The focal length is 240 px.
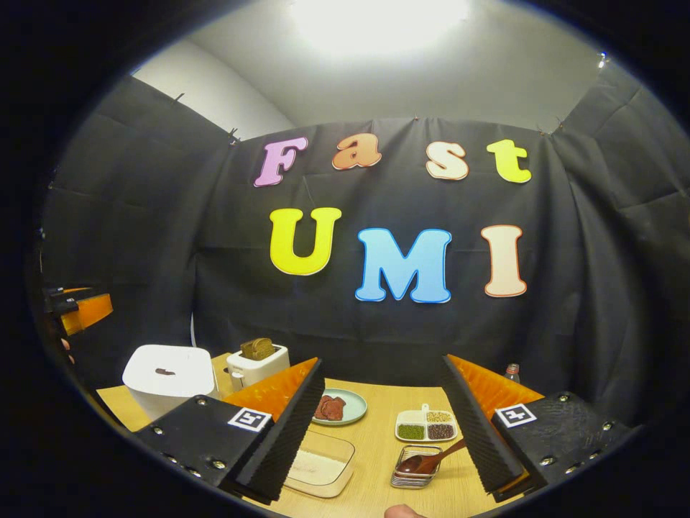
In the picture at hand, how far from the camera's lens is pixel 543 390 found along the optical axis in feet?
1.51

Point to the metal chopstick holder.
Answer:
[412, 471]

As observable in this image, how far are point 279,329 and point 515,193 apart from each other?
1208mm

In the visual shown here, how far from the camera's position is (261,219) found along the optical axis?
3.414ft

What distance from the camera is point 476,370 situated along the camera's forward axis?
0.338 feet

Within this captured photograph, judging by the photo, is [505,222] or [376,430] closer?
[376,430]

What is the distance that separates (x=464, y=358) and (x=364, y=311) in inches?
17.05

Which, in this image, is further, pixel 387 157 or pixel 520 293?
pixel 387 157

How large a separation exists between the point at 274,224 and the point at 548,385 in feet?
4.47

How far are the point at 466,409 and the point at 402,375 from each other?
80.3 centimetres

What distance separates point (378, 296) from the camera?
831 millimetres

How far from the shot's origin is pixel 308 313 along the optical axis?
2.930ft

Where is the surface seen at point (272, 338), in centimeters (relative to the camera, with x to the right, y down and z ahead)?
(-32.5, 38.5, 91.5)

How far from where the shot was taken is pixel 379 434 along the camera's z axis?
0.41 metres

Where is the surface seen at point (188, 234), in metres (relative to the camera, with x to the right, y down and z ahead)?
(-0.909, -0.162, 1.093)

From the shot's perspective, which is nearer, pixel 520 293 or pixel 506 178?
pixel 520 293

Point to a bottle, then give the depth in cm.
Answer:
[512, 373], 35.8 cm

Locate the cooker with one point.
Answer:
(168,378)

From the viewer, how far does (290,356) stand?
88.2 cm

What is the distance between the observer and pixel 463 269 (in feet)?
2.48
